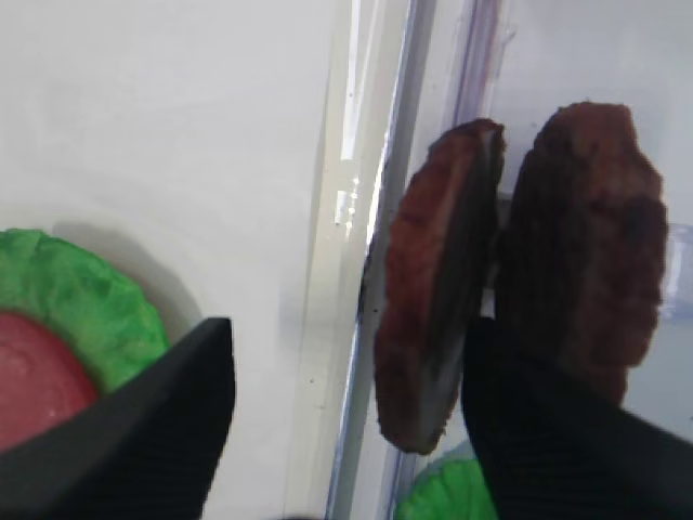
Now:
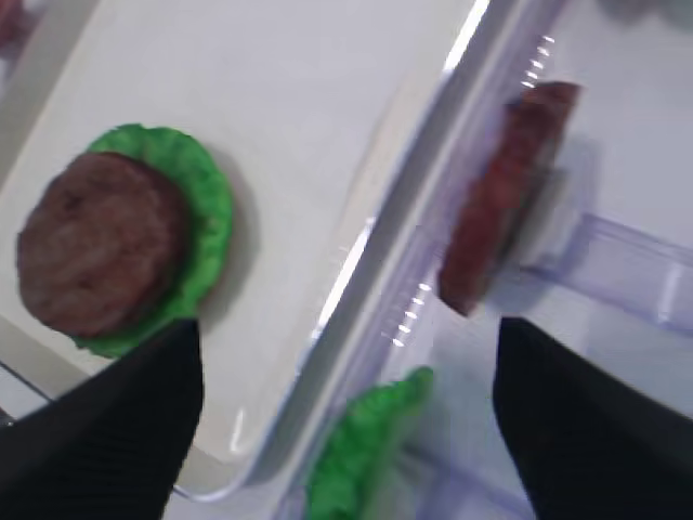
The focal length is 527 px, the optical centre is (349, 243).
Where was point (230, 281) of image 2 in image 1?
hidden
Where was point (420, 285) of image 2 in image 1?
hidden
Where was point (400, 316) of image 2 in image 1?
hidden
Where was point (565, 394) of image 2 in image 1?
on the gripper
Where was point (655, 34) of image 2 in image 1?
out of view
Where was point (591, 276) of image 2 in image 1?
hidden
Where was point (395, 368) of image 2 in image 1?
hidden
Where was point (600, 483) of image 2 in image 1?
on the gripper
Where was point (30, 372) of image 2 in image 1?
out of view
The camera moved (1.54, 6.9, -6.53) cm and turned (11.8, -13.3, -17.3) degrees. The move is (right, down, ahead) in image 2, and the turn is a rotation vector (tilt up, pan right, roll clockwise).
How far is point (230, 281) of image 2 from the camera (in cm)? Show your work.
Same point in image 1: hidden, so can't triangulate
Estimated depth ≈ 28.1 cm
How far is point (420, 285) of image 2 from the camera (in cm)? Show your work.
Same point in image 1: hidden, so can't triangulate
Estimated depth ≈ 24.9 cm
